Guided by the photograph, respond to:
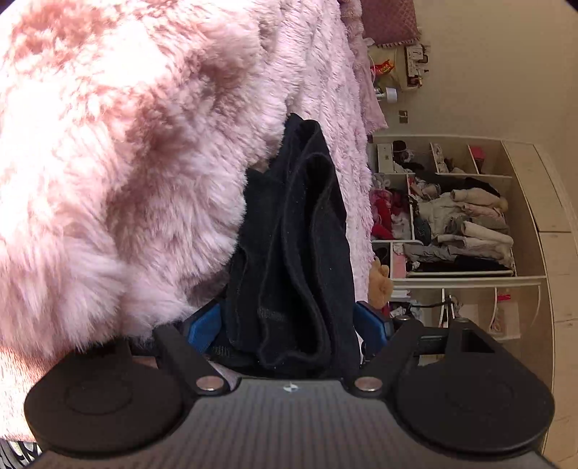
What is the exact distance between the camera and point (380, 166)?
8.717 ft

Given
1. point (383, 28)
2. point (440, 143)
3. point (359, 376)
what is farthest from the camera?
point (440, 143)

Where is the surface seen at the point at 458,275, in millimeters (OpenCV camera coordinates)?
(1390, 296, 1872)

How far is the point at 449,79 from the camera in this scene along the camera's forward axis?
1861mm

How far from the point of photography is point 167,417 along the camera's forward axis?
4.4 centimetres

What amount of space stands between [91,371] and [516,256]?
288.4cm

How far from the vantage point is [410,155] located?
2.74m

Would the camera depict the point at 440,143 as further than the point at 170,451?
Yes

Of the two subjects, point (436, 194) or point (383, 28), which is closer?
point (383, 28)

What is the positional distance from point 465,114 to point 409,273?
1.78 m

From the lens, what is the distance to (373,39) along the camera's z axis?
1547 mm

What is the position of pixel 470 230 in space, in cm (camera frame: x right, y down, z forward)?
(148.7, -6.9, 183.2)

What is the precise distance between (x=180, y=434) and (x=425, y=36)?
263.6 centimetres

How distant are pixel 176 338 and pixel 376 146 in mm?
3110

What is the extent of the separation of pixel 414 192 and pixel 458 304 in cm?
113.6

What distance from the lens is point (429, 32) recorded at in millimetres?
1533

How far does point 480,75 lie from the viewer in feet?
5.52

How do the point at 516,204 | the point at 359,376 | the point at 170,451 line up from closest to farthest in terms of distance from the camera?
the point at 170,451
the point at 359,376
the point at 516,204

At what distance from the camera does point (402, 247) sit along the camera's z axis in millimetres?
2178

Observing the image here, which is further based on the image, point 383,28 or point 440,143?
point 440,143

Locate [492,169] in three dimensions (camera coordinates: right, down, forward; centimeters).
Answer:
(239.0, -81.8, 241.5)

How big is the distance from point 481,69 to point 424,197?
144.4 centimetres

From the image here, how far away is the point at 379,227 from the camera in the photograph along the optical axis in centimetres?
225.4
